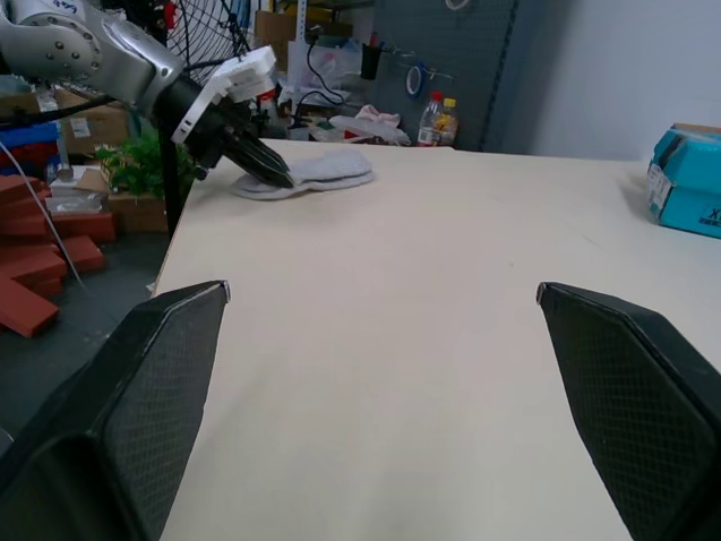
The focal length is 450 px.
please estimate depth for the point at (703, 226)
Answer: 0.49 meters
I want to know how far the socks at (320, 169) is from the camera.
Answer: 0.51 meters
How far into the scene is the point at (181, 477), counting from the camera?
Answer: 0.07 meters
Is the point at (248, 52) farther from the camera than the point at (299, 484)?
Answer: yes
